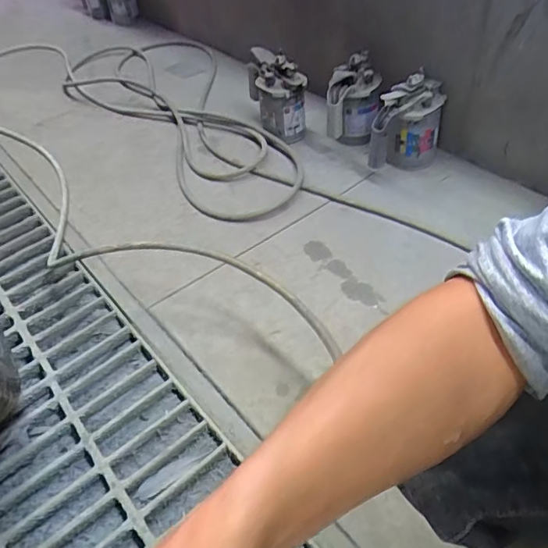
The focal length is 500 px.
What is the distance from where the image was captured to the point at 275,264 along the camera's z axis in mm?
926

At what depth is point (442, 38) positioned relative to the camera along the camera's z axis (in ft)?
3.085

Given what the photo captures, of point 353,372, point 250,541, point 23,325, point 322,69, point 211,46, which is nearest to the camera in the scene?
point 250,541

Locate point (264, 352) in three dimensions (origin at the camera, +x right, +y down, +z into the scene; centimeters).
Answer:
(-1.5, 12.1, 77.5)

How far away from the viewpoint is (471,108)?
97.5 centimetres

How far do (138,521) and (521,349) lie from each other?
54.6 cm

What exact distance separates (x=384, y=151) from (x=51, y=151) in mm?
801

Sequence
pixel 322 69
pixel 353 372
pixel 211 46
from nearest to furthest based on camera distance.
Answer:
pixel 353 372, pixel 322 69, pixel 211 46

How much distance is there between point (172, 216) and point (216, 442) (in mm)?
478

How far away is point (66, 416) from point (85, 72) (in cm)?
106.0

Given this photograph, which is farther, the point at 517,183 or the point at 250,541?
the point at 517,183

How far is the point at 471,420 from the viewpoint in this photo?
26.8cm

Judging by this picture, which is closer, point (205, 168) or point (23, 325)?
point (23, 325)

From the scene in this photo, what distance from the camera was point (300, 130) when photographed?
115.4 centimetres

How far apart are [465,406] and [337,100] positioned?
86.5 cm

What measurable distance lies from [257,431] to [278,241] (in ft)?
1.249

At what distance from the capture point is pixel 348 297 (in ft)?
2.766

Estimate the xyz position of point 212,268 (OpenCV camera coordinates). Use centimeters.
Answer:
(-11.0, -1.1, 90.7)

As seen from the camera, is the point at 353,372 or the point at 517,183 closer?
the point at 353,372

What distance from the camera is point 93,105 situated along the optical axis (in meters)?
1.377

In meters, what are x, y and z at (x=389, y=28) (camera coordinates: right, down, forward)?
(0.216, -0.457, 0.937)

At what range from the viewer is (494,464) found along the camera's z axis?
1.027 ft

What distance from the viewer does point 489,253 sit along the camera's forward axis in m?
0.285
